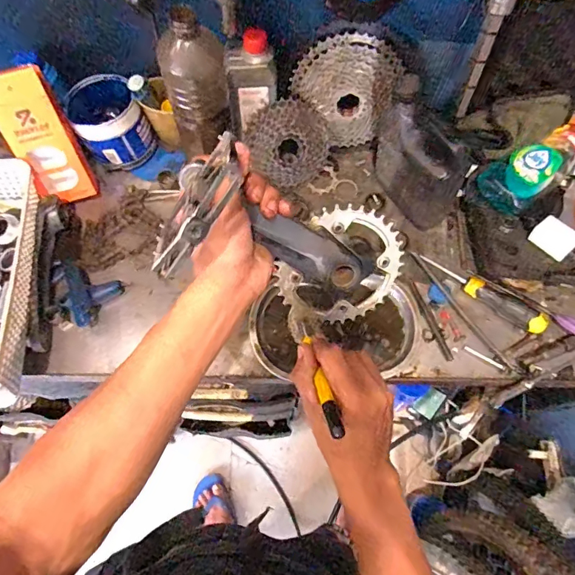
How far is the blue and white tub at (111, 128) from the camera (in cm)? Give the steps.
Opposite edges: (86, 77), (134, 169)
Physical size across the view ≈ 15.1 cm
Apparent size = √((134 − 86)² + (169 − 77)²) = 104 px
Focal length ≈ 440 px
Distance from the camera = focal length × physical size ÷ apparent size = 440 × 15.1 ÷ 104 = 63.9 cm
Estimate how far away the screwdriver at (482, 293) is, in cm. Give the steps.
Opposite edges: (412, 253), (547, 329)
Physical size across the view ≈ 21.5 cm
Apparent size = √((547 − 412)² + (329 − 253)²) = 155 px
Distance from the camera = focal length × physical size ÷ apparent size = 440 × 21.5 ÷ 155 = 61.0 cm
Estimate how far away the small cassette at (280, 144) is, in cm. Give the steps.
Opposite edges: (250, 163), (326, 124)
Physical size across the view ≈ 12.4 cm
Apparent size = √((326 − 250)² + (163 − 124)²) = 85 px
Distance from the camera = focal length × physical size ÷ apparent size = 440 × 12.4 ÷ 85 = 64.2 cm
